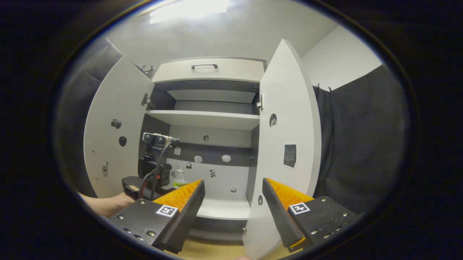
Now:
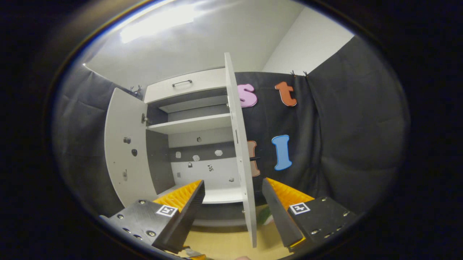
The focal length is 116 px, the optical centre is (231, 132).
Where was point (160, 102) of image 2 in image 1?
[170, 84]
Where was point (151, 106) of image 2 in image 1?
[159, 87]
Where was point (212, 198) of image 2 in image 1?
[209, 208]
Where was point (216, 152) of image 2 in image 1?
[223, 157]
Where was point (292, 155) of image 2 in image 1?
hidden
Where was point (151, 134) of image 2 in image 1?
[150, 120]
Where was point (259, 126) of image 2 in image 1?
hidden
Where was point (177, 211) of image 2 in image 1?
on the gripper
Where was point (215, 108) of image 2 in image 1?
[234, 106]
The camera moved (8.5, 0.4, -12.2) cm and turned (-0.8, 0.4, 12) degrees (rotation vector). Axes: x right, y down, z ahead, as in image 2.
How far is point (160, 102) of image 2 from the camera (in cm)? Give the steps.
In image 1: (170, 84)
Lens distortion: too large to triangulate
Depth ≈ 54.8 cm
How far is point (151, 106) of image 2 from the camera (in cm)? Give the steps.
In image 1: (159, 87)
Lens distortion: too large to triangulate
Depth ≈ 55.5 cm
